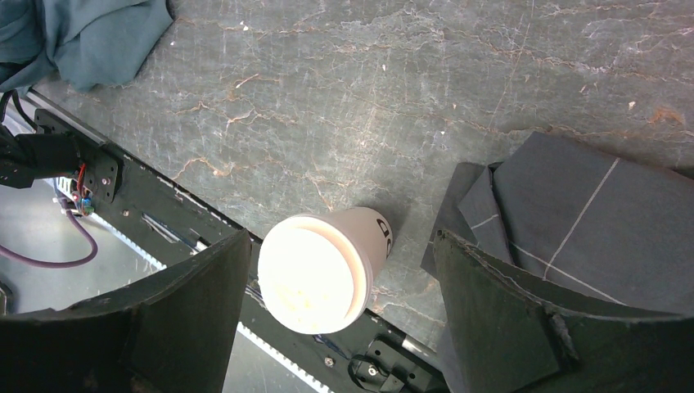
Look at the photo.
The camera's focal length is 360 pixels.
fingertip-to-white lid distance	11.2 centimeters
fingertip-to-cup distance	9.3 centimeters
